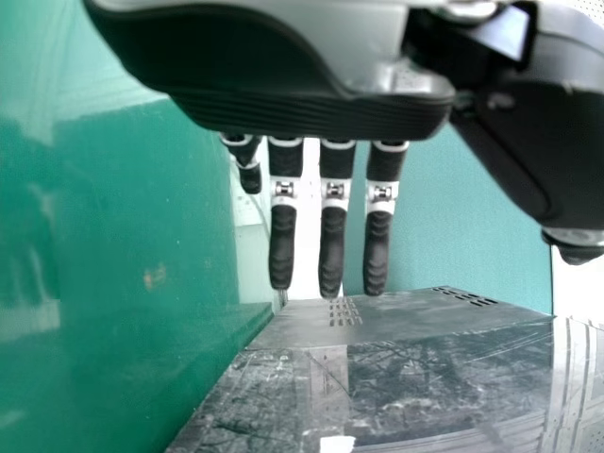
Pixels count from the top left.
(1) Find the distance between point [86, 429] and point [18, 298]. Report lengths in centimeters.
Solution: 5.6
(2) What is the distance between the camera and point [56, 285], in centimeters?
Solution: 10.8
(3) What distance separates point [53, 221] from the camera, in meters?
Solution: 0.111
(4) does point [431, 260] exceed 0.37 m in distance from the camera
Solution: yes
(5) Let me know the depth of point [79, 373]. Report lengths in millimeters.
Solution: 111
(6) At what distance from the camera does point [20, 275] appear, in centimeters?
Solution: 9.2
